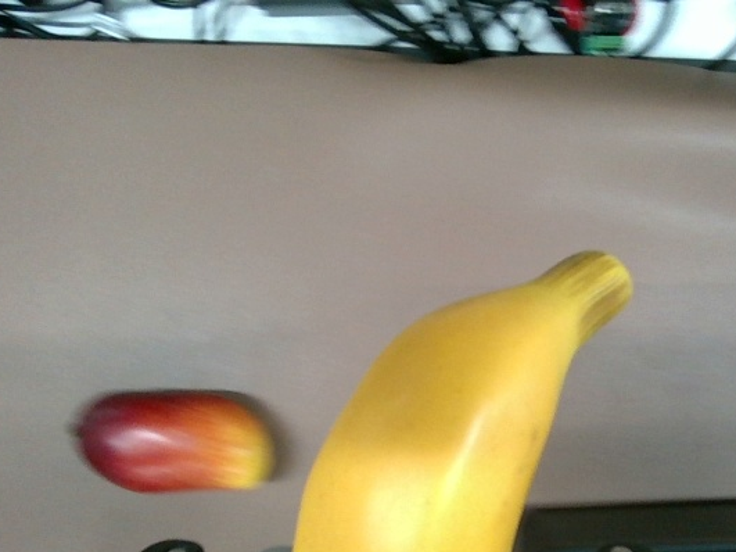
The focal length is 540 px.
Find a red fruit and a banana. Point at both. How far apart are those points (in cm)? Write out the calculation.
Red fruit: pixel (149, 440), depth ≈ 32.1 cm
Banana: pixel (422, 472), depth ≈ 9.4 cm
Gap across the image ≈ 17.1 cm
Depth gap = 32.1 - 9.4 = 22.7 cm
Distance = √(gap across the image² + depth gap²) = √(17.1² + 22.7²) = 28.4 cm
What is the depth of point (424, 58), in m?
0.385
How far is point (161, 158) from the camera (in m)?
0.380
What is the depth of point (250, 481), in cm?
34.1
